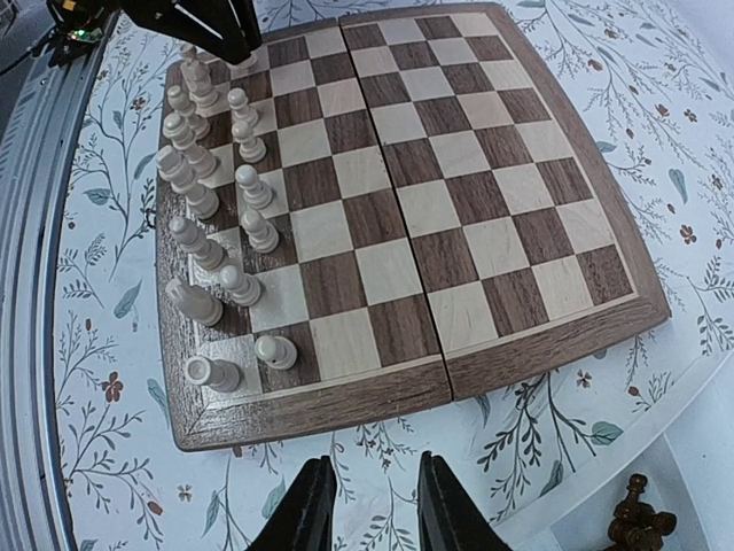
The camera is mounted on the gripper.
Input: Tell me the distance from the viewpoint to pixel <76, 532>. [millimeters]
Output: 171 millimetres.
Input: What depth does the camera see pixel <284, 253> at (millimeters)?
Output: 202 millimetres.
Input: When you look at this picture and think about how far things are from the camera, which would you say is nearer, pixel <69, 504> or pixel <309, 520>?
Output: Pixel <309, 520>.
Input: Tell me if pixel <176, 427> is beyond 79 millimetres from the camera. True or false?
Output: True.
